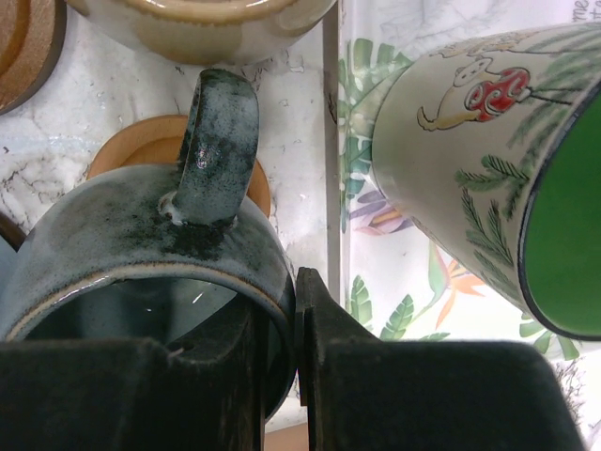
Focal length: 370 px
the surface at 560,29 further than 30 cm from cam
no
